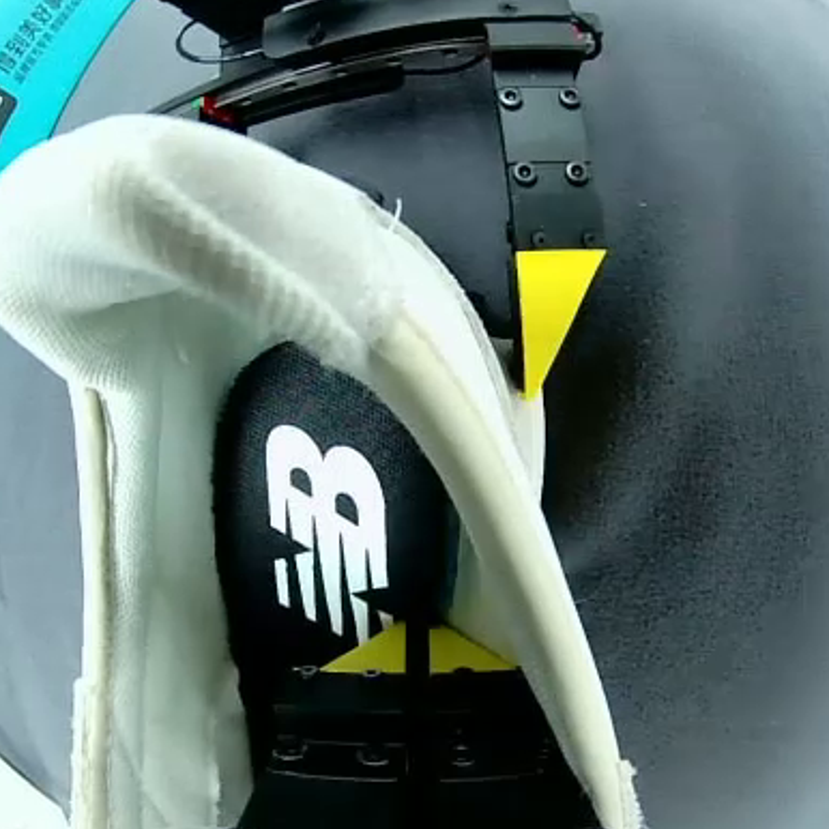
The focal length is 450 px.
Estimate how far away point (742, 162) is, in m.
0.114
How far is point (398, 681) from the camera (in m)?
0.081
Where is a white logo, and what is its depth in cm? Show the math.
Pixel: (344, 542)
Edges: (285, 535), (384, 529)
Apparent span = sqrt((384 - 285)^2 + (535 - 529)^2) = 99 px
Real span: about 2.3 cm
Distance = focal length * real span / apparent span = 450 * 2.3 / 99 = 10.5 cm
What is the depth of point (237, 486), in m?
0.097
